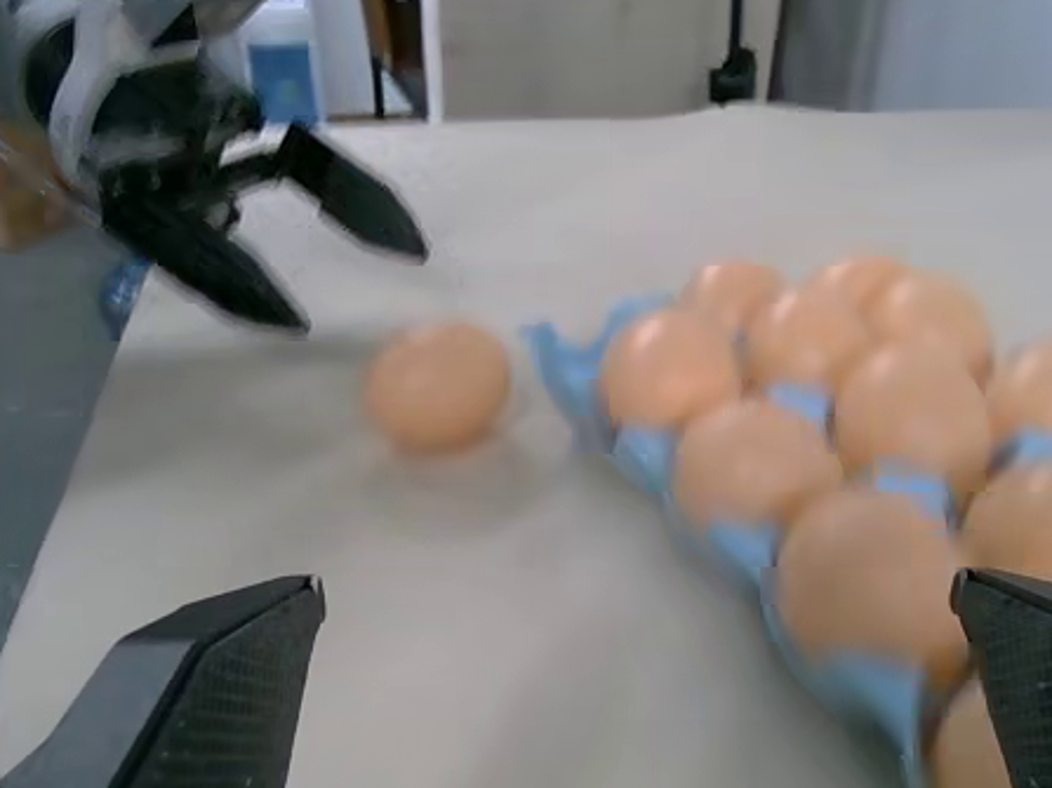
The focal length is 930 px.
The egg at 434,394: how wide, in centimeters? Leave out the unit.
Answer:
4.5
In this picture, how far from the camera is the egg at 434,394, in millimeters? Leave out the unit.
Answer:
277
